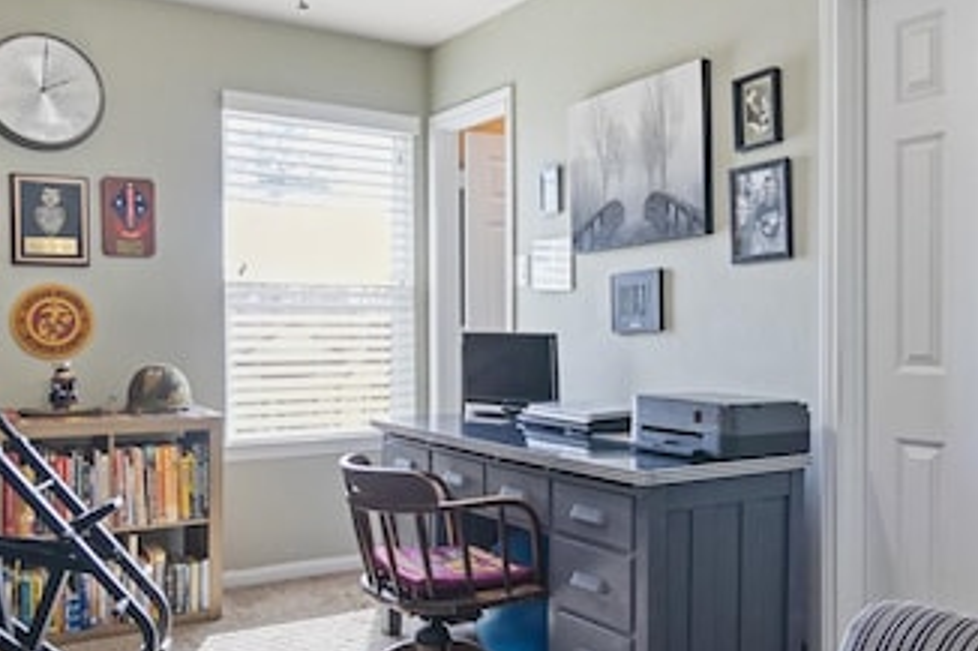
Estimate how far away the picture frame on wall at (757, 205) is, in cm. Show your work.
Opposite edges: (762, 161), (763, 263)
Actual size ~ 31.7 cm
Size in the image = sqrt((763 - 762)**2 + (263 - 161)**2) = 102 px
Focal length ~ 930 px
Distance from the camera = focal length * actual size / size in the image = 930 * 31.7 / 102 = 289.0 cm
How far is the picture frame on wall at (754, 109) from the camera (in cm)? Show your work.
Opposite edges: (756, 70), (759, 149)
Actual size ~ 24.7 cm
Size in the image = sqrt((759 - 756)**2 + (149 - 70)**2) = 79 px
Distance from the camera = focal length * actual size / size in the image = 930 * 24.7 / 79 = 290.8 cm
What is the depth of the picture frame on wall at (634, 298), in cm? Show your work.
Opposite edges: (637, 270), (637, 336)
Actual size ~ 23.9 cm
Size in the image = 336 - 270 = 66 px
Distance from the camera = focal length * actual size / size in the image = 930 * 23.9 / 66 = 336.8 cm
